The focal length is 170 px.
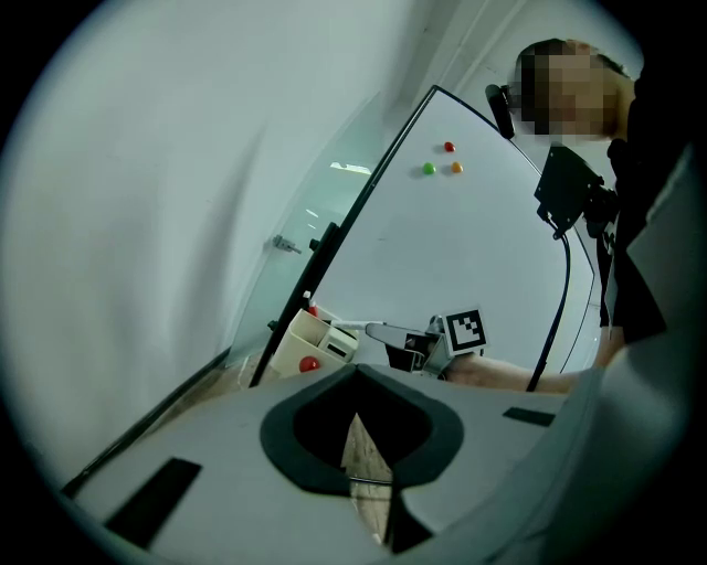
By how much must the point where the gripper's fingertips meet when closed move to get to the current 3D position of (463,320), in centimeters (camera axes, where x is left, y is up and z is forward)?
(-14.8, -0.3, 9.8)

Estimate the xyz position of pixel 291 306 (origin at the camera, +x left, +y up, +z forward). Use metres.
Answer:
(0.123, -0.051, 0.319)

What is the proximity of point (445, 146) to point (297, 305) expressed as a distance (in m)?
0.51

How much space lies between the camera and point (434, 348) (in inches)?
8.34

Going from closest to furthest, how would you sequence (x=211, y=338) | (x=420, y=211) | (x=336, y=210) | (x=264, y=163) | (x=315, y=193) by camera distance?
1. (x=420, y=211)
2. (x=264, y=163)
3. (x=211, y=338)
4. (x=315, y=193)
5. (x=336, y=210)

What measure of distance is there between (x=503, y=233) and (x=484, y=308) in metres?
0.20

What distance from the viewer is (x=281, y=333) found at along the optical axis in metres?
0.33

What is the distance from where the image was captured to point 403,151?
0.32 metres

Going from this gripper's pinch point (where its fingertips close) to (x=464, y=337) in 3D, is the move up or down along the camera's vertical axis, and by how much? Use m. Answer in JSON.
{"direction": "down", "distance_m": 0.025}

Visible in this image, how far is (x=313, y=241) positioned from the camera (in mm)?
335

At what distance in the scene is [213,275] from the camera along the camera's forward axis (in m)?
0.60

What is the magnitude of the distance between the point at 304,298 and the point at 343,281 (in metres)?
0.09

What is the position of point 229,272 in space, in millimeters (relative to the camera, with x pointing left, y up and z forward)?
(607, 44, 709)

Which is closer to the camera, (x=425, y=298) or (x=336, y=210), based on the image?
(x=425, y=298)

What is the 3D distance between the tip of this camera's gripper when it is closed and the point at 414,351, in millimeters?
168

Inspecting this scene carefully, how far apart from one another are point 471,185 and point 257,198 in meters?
0.79

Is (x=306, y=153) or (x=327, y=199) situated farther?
(x=327, y=199)

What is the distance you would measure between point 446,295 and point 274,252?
1.02 m

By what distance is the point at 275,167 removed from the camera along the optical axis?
62.3cm

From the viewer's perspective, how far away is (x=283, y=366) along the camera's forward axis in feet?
0.80

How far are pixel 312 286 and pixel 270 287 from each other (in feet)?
2.93

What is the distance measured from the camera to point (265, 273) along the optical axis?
1.03 m

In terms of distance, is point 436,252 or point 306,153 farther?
point 306,153

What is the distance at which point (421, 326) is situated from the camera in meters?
0.35

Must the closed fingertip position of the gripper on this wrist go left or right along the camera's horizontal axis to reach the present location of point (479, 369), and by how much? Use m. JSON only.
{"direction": "right", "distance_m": 0.171}

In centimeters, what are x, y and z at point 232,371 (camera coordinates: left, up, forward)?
(88.0, -66.3, 97.5)

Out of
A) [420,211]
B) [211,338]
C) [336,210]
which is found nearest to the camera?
[420,211]
